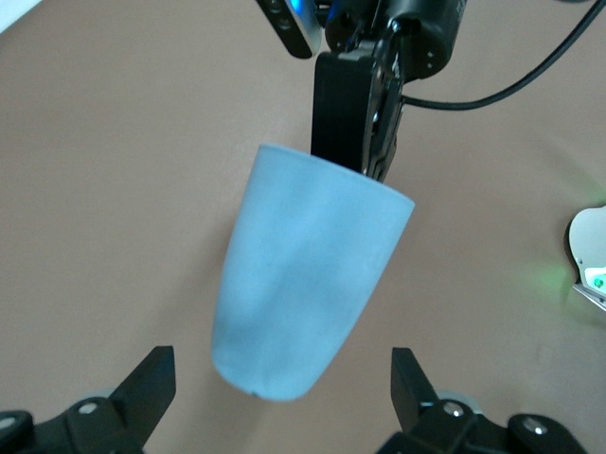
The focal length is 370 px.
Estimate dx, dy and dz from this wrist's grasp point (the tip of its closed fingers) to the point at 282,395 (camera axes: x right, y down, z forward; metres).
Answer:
(-0.002, 0.026, 0.031)

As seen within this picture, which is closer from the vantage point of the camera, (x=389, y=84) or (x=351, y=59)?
(x=351, y=59)

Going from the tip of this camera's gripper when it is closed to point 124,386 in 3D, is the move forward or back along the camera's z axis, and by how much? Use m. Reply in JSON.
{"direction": "back", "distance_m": 0.047}

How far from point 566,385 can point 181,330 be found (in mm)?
634

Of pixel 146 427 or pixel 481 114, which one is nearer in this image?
pixel 146 427

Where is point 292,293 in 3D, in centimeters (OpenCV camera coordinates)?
(-0.7, 3.1, 18.3)

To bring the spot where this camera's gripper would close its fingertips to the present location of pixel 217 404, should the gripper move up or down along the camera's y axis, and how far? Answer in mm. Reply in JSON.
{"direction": "down", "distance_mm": 165}

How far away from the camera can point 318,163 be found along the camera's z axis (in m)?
0.168

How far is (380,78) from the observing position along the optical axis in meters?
0.204

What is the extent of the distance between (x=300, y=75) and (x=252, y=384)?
1.787ft

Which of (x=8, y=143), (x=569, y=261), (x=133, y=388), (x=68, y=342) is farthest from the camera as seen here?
(x=569, y=261)

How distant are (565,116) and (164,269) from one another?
821 millimetres

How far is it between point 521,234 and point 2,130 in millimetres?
822

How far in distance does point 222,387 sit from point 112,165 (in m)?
0.339

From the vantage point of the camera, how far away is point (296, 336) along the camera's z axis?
0.188m

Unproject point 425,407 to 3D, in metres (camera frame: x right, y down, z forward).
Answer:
(0.037, 0.055, 0.113)

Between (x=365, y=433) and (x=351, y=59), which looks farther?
(x=365, y=433)

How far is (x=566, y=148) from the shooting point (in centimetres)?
73.0

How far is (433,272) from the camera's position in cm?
59.6

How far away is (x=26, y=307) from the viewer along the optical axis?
448mm

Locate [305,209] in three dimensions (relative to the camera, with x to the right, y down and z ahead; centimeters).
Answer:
(0.0, -1.0, 17.3)

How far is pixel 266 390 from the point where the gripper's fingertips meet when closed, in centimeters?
3.6

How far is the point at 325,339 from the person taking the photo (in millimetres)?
191

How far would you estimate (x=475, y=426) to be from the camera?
10.0cm

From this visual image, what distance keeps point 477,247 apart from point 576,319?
0.229 meters

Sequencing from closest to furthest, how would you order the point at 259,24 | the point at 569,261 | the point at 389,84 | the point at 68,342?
the point at 389,84
the point at 68,342
the point at 259,24
the point at 569,261

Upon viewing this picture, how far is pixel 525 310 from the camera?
626mm
